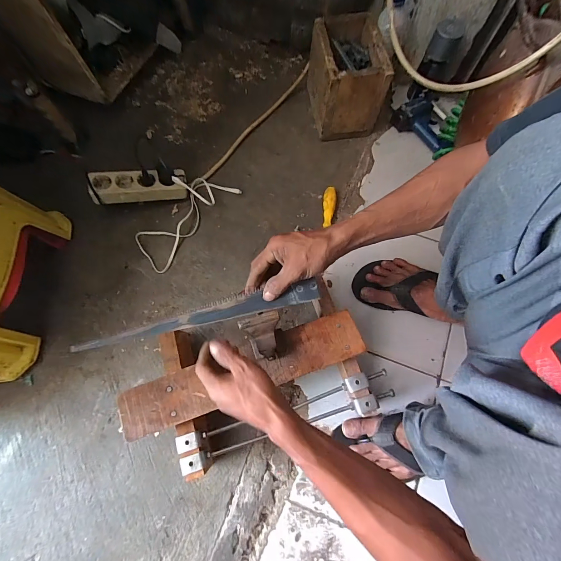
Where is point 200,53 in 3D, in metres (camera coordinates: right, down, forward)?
(-0.229, -0.653, 0.853)

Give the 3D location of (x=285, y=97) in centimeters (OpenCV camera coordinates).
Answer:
(1.3, -50.2, 80.8)

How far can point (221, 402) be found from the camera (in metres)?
0.345

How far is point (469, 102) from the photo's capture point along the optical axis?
2.007ft

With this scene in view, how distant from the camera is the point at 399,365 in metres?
0.579

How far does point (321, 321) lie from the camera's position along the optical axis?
1.630ft

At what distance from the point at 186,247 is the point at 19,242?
298mm

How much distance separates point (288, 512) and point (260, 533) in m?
0.060

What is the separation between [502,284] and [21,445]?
83.4 centimetres

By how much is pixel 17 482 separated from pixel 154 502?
0.258m

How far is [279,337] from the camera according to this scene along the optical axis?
0.485 metres

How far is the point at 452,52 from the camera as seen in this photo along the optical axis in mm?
696

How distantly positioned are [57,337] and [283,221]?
545 mm

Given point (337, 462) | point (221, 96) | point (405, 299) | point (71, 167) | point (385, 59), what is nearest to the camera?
point (337, 462)

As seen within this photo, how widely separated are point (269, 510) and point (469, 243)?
21.28 inches

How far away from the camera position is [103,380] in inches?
22.95

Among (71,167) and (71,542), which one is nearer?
(71,542)

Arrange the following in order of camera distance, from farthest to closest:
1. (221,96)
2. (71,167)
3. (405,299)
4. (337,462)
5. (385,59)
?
1. (221,96)
2. (71,167)
3. (385,59)
4. (405,299)
5. (337,462)

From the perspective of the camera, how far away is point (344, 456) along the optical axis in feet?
1.039

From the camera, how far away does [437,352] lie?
0.586 metres

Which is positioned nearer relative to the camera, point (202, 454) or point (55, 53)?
point (202, 454)

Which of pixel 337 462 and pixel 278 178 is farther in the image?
pixel 278 178

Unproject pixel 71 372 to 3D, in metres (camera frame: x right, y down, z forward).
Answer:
(-0.421, 0.187, 0.585)
